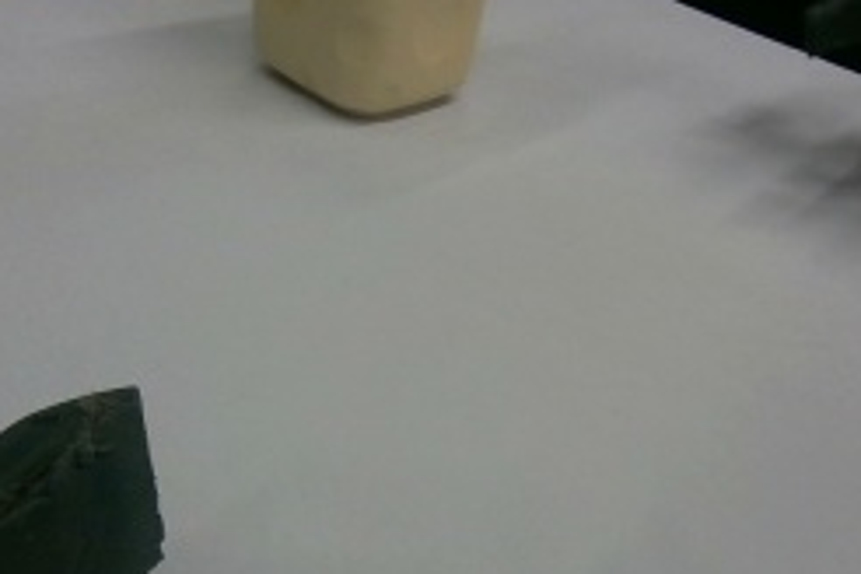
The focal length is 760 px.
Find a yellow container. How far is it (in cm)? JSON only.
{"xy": [365, 33], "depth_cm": 30.3}
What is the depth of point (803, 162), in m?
0.394
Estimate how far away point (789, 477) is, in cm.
22.0
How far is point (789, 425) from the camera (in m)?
0.236
